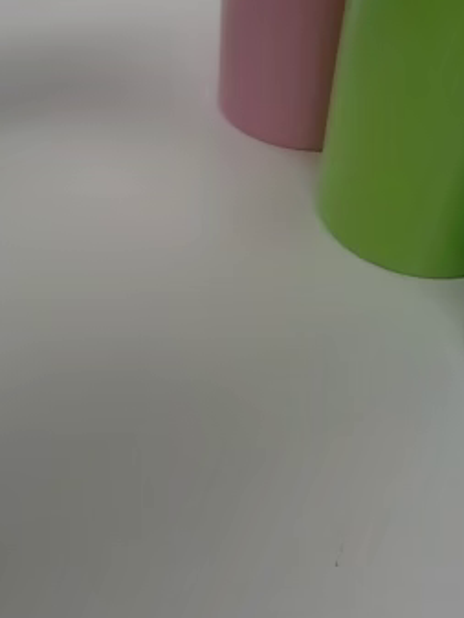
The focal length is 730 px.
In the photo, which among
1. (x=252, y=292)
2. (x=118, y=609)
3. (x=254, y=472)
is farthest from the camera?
(x=252, y=292)

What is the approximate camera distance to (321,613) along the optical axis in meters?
0.317

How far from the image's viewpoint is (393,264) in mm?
484

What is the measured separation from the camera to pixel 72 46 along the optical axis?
0.683 meters

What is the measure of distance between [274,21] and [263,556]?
37.8 cm

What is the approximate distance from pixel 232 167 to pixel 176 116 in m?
0.084

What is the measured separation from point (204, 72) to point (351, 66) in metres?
0.262

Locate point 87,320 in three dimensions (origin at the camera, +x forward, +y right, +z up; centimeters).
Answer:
(43.4, -8.6, -0.7)

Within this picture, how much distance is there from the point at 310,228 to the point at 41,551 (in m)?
0.291

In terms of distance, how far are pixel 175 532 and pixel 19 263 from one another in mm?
215

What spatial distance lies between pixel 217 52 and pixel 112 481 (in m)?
0.453

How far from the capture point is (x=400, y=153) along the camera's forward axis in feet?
1.426

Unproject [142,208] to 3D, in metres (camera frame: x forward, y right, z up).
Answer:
(0.519, -0.064, 0.071)

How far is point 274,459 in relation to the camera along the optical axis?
14.71 inches

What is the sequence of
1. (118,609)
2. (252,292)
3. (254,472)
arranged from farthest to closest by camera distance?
(252,292) → (254,472) → (118,609)

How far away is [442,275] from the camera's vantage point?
0.484m

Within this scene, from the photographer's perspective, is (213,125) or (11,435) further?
(213,125)

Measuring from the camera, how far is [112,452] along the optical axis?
37.0 centimetres

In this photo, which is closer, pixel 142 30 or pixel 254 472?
pixel 254 472

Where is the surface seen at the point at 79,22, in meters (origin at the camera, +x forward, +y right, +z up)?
(0.718, -0.149, 0.280)

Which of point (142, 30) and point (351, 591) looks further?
point (142, 30)

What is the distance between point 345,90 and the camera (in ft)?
1.480

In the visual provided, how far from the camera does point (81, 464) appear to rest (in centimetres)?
36.3
